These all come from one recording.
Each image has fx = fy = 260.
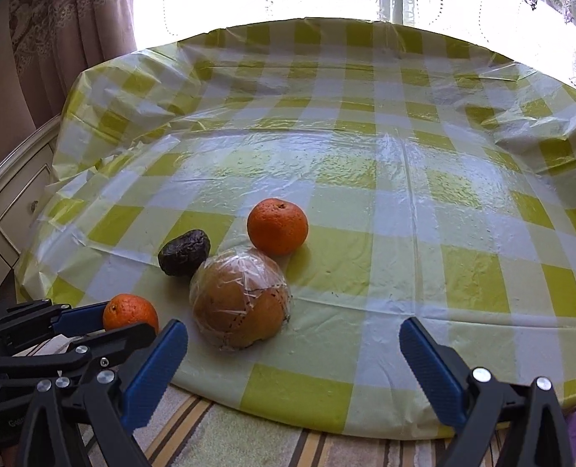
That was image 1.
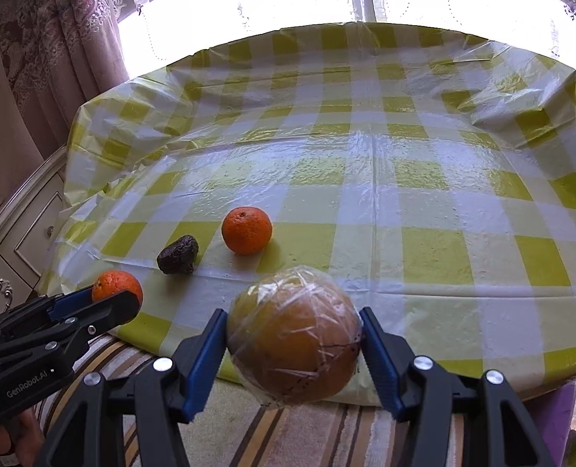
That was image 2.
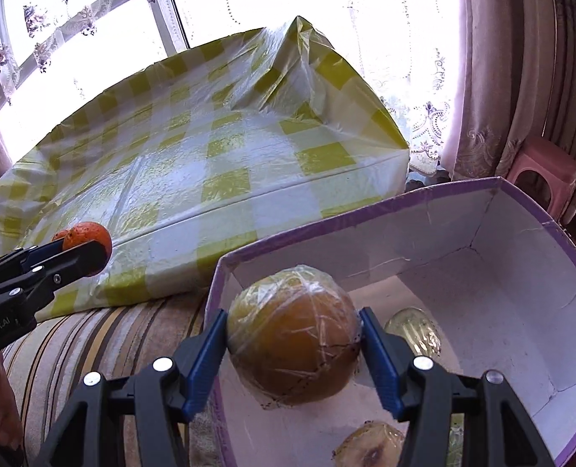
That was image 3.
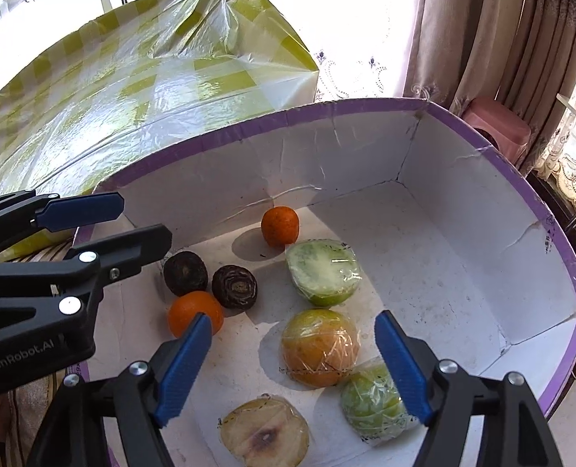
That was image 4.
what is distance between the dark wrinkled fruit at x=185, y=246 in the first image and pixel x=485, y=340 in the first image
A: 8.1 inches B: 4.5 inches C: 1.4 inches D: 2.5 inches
A
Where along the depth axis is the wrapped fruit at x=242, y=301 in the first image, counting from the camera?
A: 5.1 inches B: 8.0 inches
A
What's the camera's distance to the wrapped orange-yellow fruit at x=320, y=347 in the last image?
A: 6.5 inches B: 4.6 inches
A
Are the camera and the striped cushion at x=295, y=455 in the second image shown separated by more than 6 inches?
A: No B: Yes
A
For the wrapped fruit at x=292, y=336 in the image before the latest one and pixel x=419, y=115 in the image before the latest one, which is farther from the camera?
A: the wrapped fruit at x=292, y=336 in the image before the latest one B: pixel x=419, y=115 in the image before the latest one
B
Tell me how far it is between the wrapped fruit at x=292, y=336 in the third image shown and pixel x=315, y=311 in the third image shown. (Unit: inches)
0.5 inches
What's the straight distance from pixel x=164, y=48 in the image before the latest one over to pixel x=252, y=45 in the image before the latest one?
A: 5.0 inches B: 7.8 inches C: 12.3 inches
C
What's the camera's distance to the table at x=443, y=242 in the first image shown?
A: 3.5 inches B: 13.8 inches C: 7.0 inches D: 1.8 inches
C
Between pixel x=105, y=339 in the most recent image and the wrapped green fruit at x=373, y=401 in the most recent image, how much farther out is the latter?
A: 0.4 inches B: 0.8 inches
B
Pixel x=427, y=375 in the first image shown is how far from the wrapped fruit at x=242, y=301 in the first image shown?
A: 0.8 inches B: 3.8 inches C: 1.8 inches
B
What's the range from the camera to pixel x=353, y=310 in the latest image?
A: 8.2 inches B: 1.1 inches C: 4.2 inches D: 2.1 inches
A
